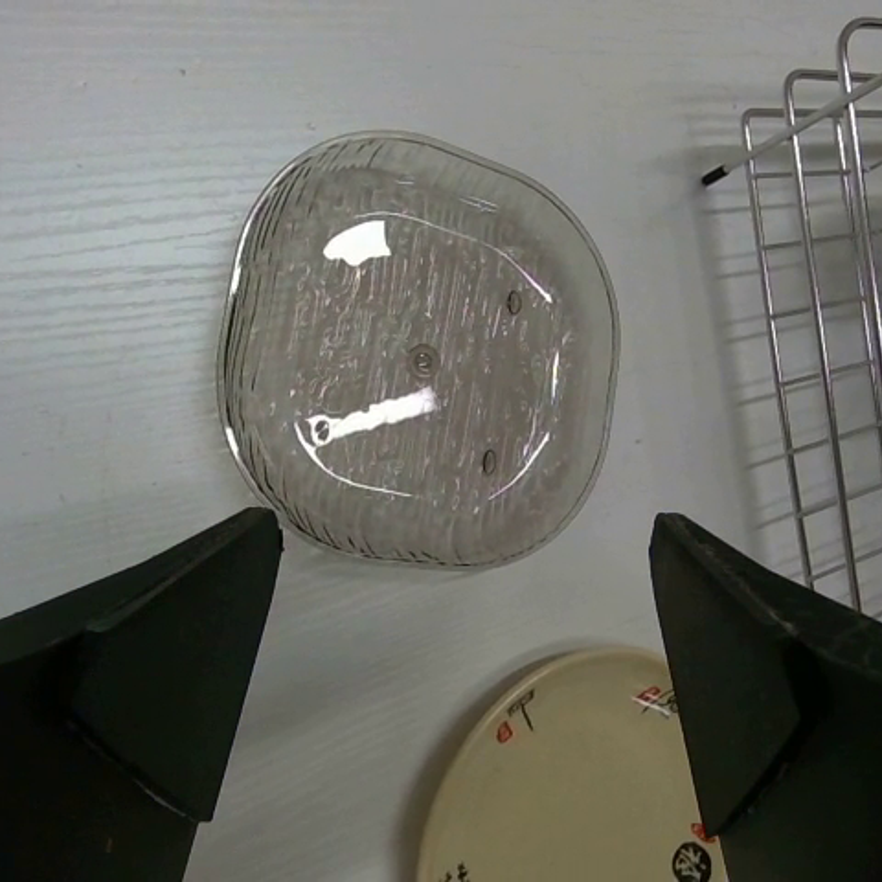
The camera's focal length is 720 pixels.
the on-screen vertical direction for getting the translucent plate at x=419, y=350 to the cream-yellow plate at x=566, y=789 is down
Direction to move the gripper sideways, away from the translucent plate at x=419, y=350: right.
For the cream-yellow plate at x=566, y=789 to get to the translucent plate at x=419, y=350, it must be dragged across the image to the left.
